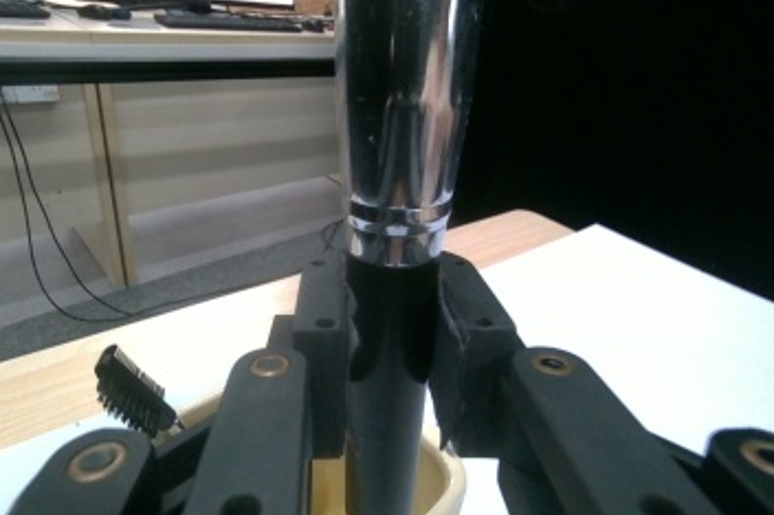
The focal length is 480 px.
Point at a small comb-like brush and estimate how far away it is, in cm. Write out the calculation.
Location: (130, 390)
Edges: (116, 414), (149, 379)
Apparent span = √((149 − 116)² + (414 − 379)²) = 48 px
Real span ≈ 1.3 cm
Distance = focal length × real span ÷ apparent span = 480 × 1.3 ÷ 48 = 13.0 cm
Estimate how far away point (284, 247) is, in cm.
180.5
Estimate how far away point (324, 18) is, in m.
1.70
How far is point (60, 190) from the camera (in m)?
1.19
